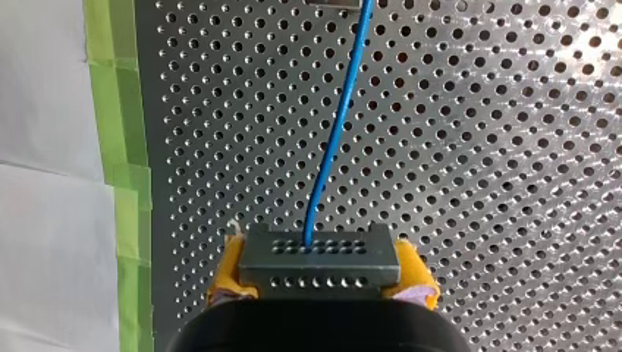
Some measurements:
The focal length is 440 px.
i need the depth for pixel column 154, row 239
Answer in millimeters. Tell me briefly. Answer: Relative to the camera, pixel column 154, row 239 sits at a depth of 466 mm.
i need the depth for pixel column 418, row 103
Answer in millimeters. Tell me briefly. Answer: Relative to the camera, pixel column 418, row 103 sits at a depth of 369 mm.
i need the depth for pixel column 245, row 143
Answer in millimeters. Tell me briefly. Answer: Relative to the camera, pixel column 245, row 143 sits at a depth of 410 mm.
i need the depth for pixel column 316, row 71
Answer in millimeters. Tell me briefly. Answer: Relative to the camera, pixel column 316, row 71 sits at a depth of 376 mm.
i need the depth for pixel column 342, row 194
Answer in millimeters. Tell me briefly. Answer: Relative to the camera, pixel column 342, row 194 sits at a depth of 410 mm.
